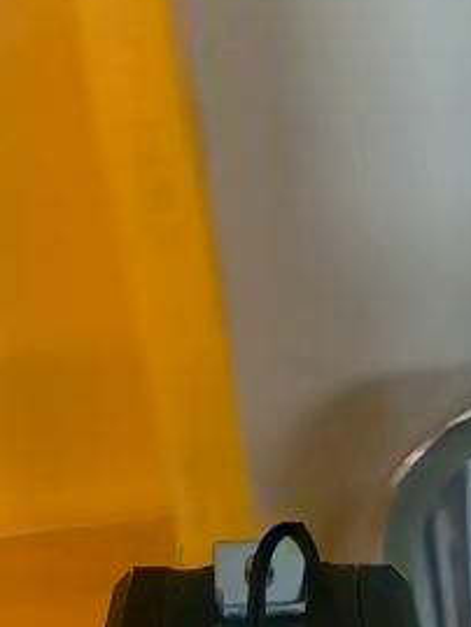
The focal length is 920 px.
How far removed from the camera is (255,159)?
8.97 inches

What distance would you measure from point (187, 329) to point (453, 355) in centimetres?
10.1

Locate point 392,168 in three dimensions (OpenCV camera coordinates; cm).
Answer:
(4.0, -3.7, 22.9)

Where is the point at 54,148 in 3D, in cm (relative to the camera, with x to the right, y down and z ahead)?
(-4.5, -4.1, 22.7)

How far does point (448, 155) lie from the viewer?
0.744 feet

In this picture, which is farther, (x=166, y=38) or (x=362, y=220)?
(x=362, y=220)

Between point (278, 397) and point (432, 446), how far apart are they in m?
0.05

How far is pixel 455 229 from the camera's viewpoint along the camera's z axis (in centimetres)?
23.5

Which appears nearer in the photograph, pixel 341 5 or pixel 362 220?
pixel 341 5

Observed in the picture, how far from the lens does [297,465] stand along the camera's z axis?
26.2 centimetres

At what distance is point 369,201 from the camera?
0.23 meters

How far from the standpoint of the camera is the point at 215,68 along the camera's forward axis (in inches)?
8.62

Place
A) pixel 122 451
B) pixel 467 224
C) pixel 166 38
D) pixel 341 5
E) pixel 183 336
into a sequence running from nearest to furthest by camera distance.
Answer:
pixel 166 38
pixel 183 336
pixel 341 5
pixel 467 224
pixel 122 451

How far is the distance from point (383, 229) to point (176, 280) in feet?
0.27

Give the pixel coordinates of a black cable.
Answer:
[262,558]

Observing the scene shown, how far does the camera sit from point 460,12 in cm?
21.3

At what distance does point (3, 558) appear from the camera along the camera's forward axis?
0.873ft

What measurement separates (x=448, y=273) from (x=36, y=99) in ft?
0.38
